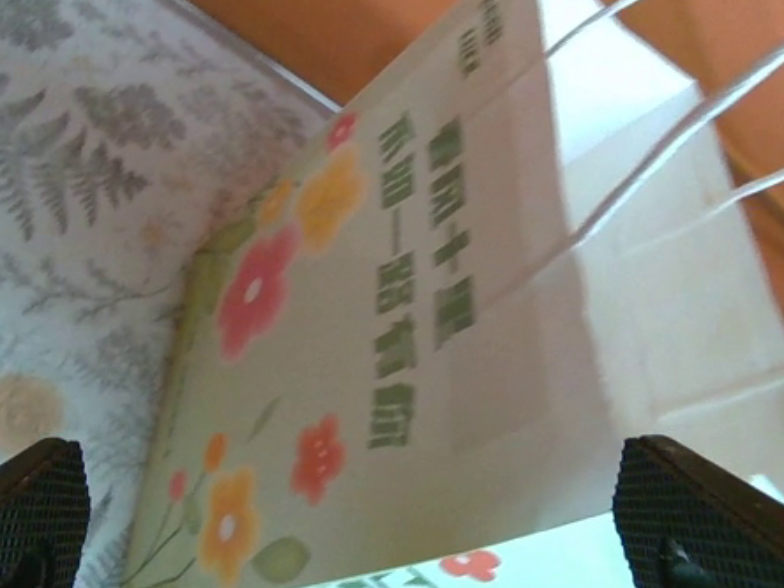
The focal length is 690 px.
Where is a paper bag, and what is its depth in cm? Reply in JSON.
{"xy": [412, 380], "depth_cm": 20.6}
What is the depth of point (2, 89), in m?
0.388
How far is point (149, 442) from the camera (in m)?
0.353
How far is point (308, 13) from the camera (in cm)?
55.5
